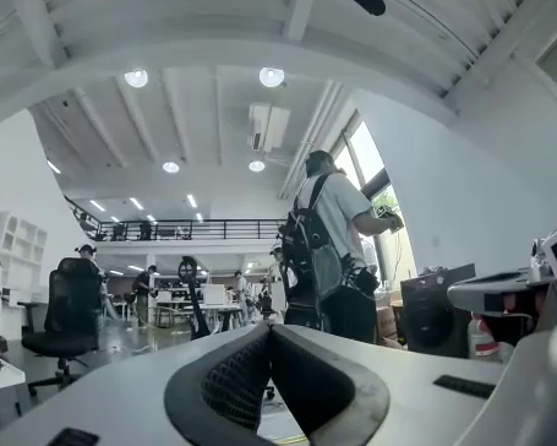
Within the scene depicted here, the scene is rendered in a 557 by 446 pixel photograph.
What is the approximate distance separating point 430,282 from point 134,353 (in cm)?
369.5

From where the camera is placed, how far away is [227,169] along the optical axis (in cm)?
714.1

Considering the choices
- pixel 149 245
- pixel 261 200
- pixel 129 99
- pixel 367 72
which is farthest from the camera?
pixel 261 200

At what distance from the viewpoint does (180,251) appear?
584.2cm

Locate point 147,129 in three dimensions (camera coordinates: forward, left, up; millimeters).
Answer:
(4910, 4217, 3140)

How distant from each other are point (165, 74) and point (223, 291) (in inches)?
213.20

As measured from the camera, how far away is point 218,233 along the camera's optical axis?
6.612m

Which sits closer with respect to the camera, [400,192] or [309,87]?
[400,192]

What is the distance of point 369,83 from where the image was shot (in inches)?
51.27

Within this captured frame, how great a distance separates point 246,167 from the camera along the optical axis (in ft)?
23.886

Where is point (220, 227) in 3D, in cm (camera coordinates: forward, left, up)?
(664.9, 213.3, -14.7)

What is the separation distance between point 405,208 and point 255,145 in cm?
395.4

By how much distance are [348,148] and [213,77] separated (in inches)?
156.00

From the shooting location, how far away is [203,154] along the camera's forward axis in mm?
6488

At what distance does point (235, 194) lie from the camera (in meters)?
7.083

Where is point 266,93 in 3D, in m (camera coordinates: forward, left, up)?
(4.594, 0.302, 3.603)

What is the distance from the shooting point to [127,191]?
5748 mm

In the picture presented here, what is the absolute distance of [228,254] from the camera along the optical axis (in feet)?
21.022

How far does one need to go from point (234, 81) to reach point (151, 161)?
14.584 ft

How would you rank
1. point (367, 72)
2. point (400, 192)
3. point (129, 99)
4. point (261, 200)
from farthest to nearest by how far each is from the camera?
point (261, 200), point (129, 99), point (400, 192), point (367, 72)

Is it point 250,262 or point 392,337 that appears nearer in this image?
point 392,337

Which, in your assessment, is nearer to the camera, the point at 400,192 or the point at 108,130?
the point at 400,192

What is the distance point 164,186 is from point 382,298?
746.1cm
